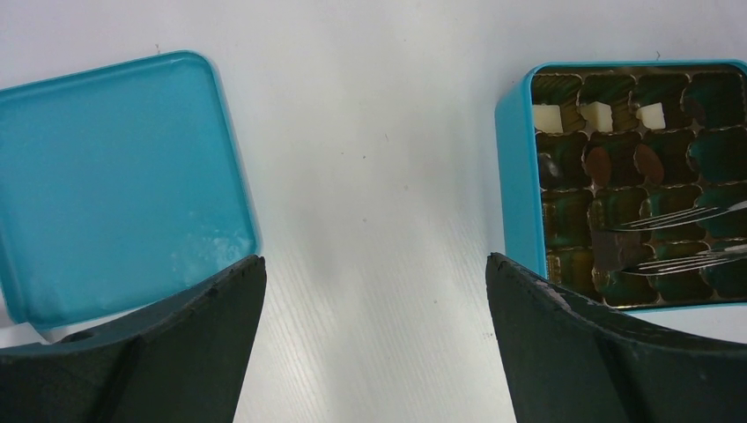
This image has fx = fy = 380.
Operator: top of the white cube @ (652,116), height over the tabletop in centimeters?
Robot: 3.7cm
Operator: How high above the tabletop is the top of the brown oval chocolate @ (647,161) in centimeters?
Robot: 3.2cm
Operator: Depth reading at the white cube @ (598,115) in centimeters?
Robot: 30.3cm
